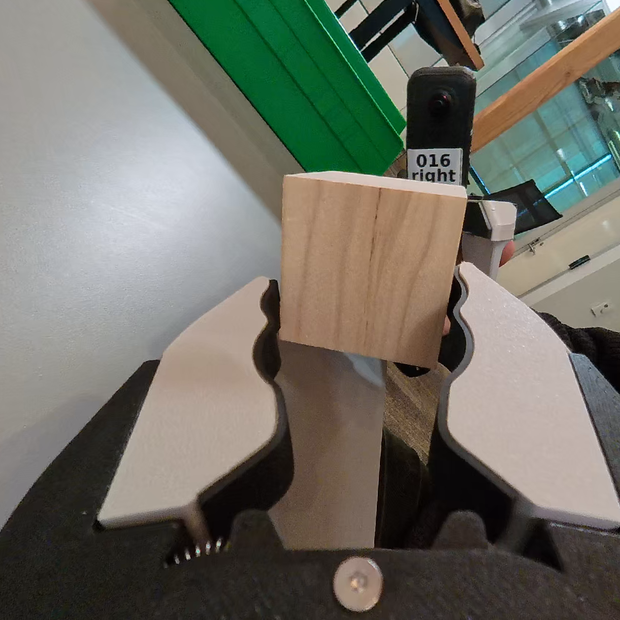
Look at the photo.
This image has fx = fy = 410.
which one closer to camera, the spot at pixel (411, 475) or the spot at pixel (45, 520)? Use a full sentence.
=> Between the spot at pixel (411, 475) and the spot at pixel (45, 520), the one that comes first in depth is the spot at pixel (45, 520).
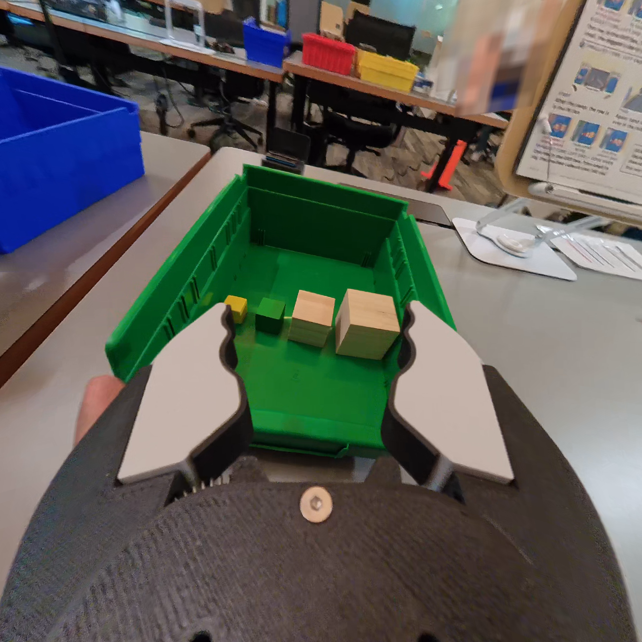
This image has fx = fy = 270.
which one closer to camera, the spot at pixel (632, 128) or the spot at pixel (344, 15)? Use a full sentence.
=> Between the spot at pixel (632, 128) and the spot at pixel (344, 15), the one that comes first in depth is the spot at pixel (632, 128).
